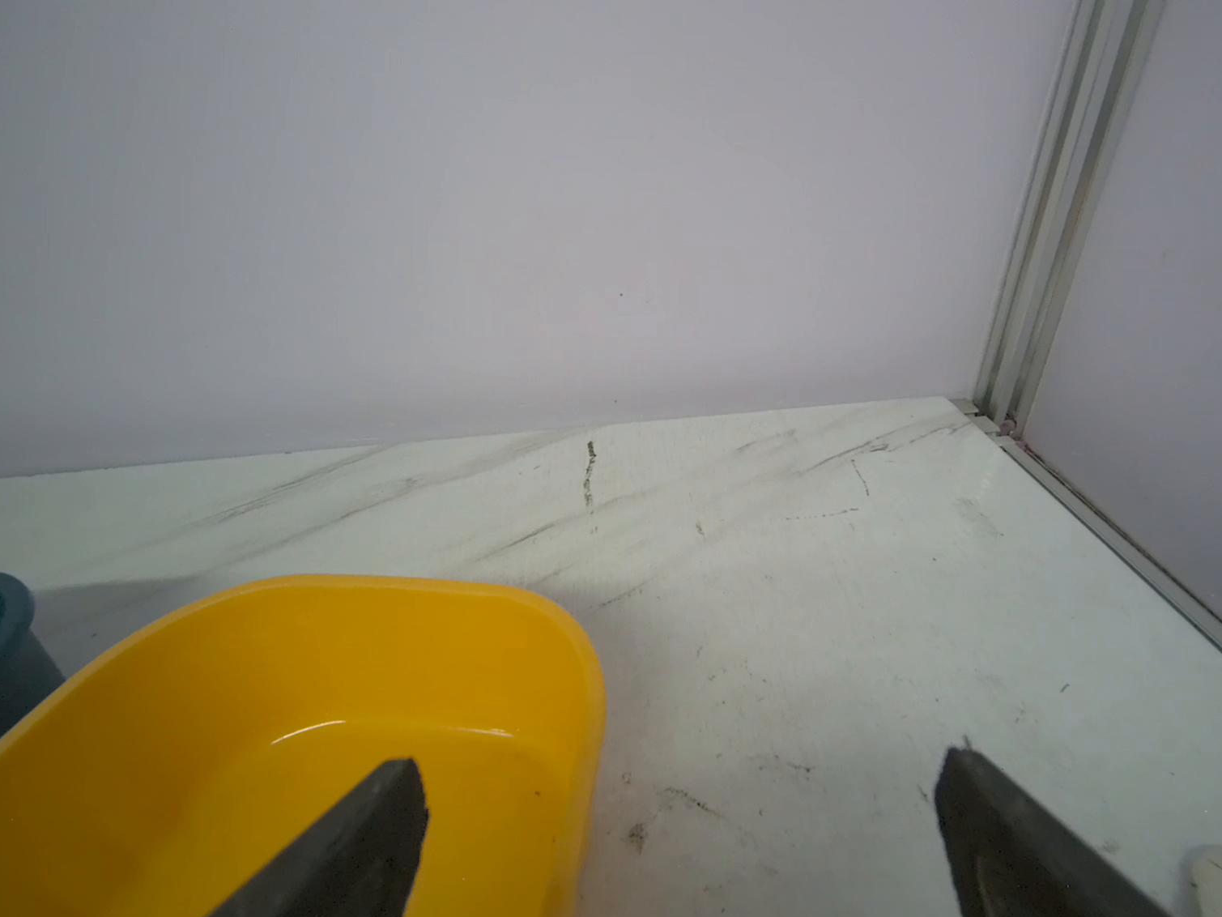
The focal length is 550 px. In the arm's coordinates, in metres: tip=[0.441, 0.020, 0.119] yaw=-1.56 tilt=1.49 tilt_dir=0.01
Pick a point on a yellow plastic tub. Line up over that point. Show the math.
Yellow plastic tub: at (205, 740)
Where the gripper would land: below the picture
Offset right in the picture: about -0.164 m
Offset up in the picture: about 0.064 m
Picture right, in the arm's axes = (cos(yaw), sin(yaw)) = (cos(-1.56), sin(-1.56)) = (0.011, -1.000)
Picture up, in the arm's axes = (-sin(yaw), cos(yaw)) = (1.000, 0.011)
Move = offset right * picture right + offset up * picture up = -0.164 * (0.011, -1.000) + 0.064 * (1.000, 0.011) = (0.062, 0.165) m
Target = tip + move = (0.441, 0.020) + (0.062, 0.165) = (0.503, 0.185) m
Length of the move = sqrt(0.062^2 + 0.165^2) = 0.176 m
Lined up already (within 0.02 m)? 0.176 >= 0.02, so no
